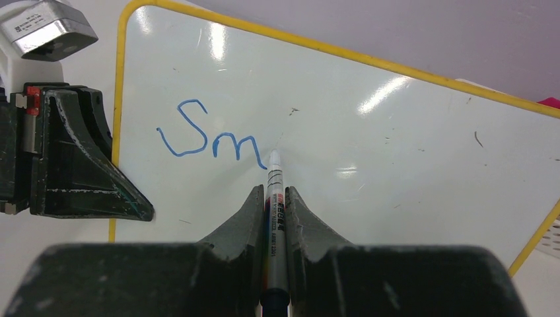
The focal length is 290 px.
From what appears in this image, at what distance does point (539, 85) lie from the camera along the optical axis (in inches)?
18.41

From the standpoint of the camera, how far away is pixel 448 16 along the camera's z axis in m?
0.446

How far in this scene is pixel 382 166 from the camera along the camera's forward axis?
22.2 centimetres

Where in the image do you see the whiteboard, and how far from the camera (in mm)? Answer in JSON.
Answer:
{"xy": [370, 132], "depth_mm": 212}

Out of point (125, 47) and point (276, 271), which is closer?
point (276, 271)

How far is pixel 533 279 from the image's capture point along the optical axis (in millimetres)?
381

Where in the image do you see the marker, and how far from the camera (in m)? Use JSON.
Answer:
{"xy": [273, 173], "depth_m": 0.163}

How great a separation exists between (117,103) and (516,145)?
30.2 cm

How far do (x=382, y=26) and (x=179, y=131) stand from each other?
43.4 centimetres

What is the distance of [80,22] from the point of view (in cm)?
21.0

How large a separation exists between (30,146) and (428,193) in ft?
0.987

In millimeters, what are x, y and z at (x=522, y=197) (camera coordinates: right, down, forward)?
(193, 30, 224)

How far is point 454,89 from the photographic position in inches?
7.83

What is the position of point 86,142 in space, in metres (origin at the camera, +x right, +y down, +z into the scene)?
(-0.151, -0.013, 0.222)

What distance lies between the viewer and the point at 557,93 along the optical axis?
1.530 ft

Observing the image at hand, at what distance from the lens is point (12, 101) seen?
0.192 m

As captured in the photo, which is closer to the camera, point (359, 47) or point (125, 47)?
point (125, 47)

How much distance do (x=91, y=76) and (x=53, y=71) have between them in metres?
0.288
